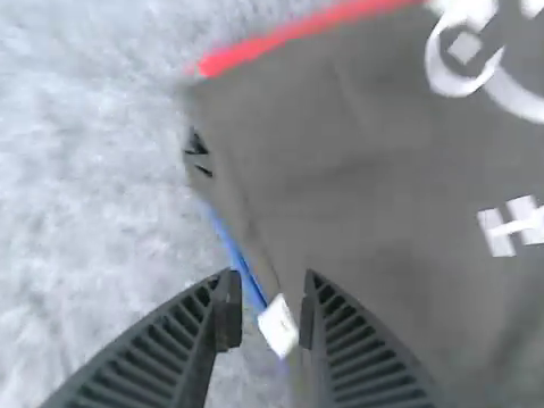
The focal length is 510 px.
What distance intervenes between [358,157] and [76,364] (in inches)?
6.15

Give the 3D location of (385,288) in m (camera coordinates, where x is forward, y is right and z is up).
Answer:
(0.197, 0.044, -0.032)

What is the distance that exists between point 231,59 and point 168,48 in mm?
39

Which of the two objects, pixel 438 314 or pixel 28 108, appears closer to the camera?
pixel 438 314

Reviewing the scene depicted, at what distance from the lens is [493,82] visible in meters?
0.198

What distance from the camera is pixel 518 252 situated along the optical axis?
0.196 meters

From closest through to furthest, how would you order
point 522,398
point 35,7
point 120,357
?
1. point 120,357
2. point 522,398
3. point 35,7

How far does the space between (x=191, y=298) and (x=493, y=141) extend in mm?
139

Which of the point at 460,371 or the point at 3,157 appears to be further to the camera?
the point at 3,157

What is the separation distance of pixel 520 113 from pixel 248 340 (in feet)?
0.492

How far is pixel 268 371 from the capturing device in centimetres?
23.7

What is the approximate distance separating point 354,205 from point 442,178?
0.035 metres

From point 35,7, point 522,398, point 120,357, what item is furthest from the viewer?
point 35,7

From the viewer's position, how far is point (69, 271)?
0.759 feet

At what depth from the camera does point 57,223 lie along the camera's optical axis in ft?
0.753

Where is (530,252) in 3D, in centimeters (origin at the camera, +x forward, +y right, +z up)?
(19.5, 9.9, -1.9)

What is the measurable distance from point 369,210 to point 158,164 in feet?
0.314

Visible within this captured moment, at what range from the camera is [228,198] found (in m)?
0.199

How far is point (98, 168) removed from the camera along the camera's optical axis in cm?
22.8

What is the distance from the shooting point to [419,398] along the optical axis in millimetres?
89

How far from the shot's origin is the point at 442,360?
197mm

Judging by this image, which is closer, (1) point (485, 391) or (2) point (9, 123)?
(1) point (485, 391)

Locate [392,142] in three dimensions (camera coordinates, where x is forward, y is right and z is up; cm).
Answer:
(19.9, 4.7, 2.4)
